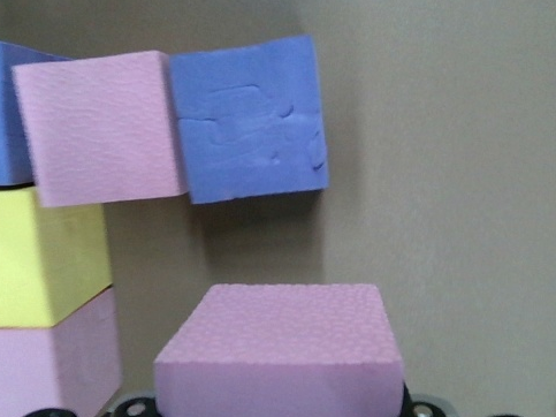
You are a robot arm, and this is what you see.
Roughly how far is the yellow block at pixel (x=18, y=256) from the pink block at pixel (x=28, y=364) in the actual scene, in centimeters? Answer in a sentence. The estimated distance from the pink block at pixel (x=28, y=364) to the yellow block at pixel (x=18, y=256) is 5.2 centimeters.
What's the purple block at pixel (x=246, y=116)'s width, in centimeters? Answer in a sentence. The real width of the purple block at pixel (x=246, y=116) is roughly 6.0 centimeters.
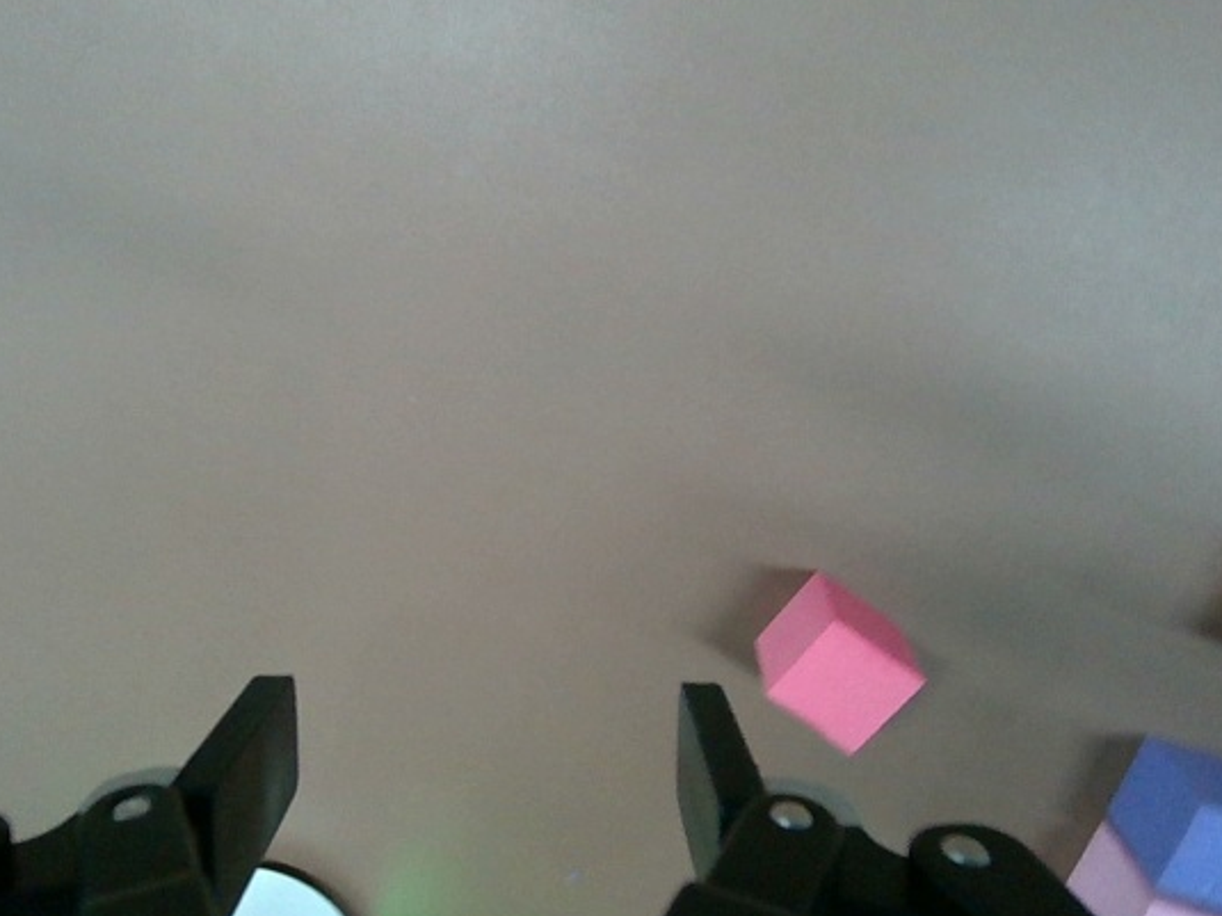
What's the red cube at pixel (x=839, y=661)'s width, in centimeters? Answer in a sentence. The real width of the red cube at pixel (x=839, y=661) is roughly 8.1 centimeters.
